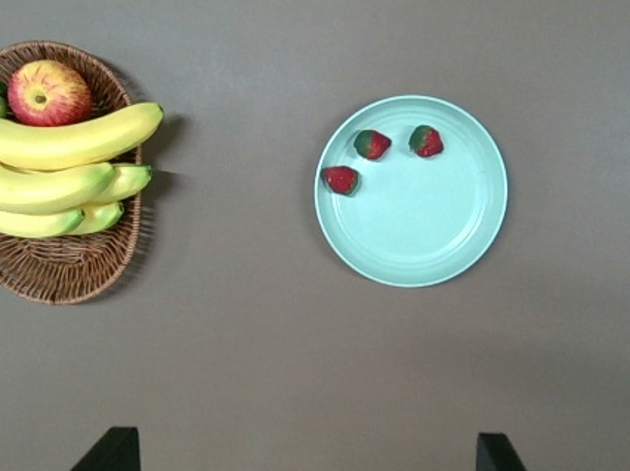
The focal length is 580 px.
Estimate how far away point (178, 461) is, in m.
0.687
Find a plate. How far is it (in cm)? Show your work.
Location: (438, 228)
Endpoints: (314, 191), (507, 191)
Span in the image = 507 - 314 = 193 px
True span ≈ 20.0 cm
Distance = focal length · true span / span in the image = 580 · 20.0 / 193 = 60.1 cm
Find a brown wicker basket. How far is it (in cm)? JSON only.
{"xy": [46, 265], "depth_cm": 64.7}
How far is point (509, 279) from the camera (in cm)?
62.5
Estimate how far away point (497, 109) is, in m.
0.599
